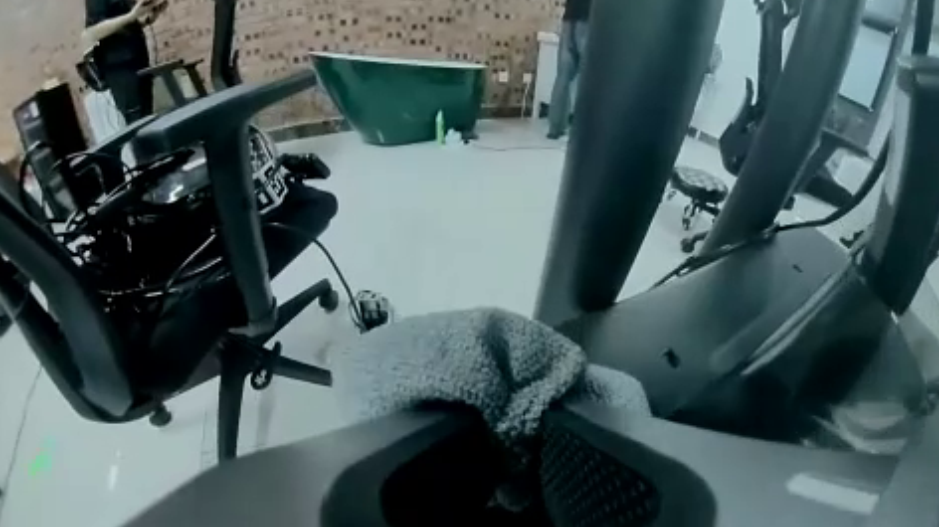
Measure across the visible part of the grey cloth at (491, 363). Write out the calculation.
Actual size ≈ 4.0 cm
Edge pixels: (483, 421), (500, 309)
Size in pixels = sqrt((500 - 483)^2 + (421 - 309)^2) = 113 px
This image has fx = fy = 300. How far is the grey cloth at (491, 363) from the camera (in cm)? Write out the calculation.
Depth = focal length * actual size / size in pixels = 300 * 4.0 / 113 = 10.6 cm
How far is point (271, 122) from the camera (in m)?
1.886
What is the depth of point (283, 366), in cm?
55.5
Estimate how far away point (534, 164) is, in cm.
193.8
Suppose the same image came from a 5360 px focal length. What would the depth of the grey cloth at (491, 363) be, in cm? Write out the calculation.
Depth = focal length * actual size / size in pixels = 5360 * 4.0 / 113 = 189.7 cm
